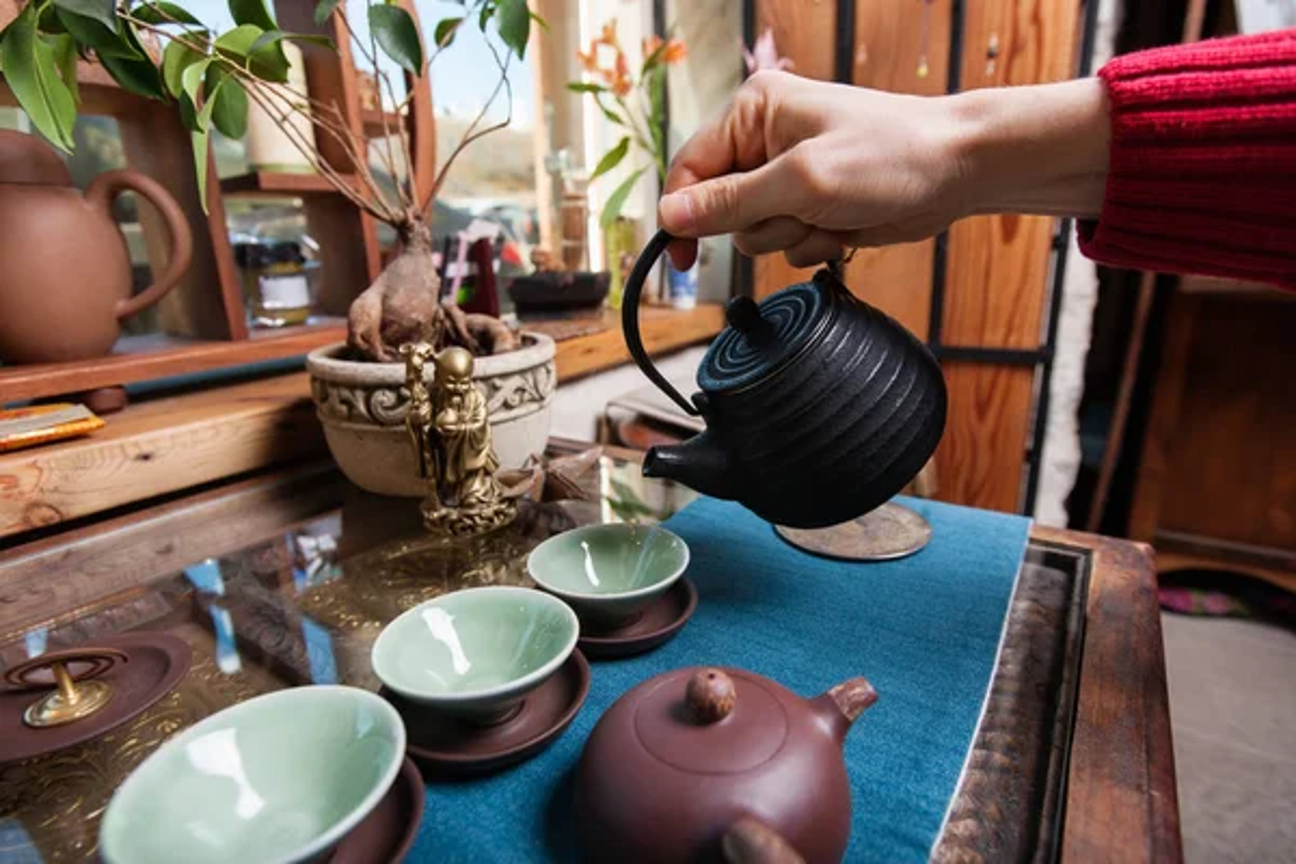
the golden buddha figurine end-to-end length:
0.119 meters.
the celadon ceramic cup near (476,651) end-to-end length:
0.098 meters.
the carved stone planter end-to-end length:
0.162 meters.
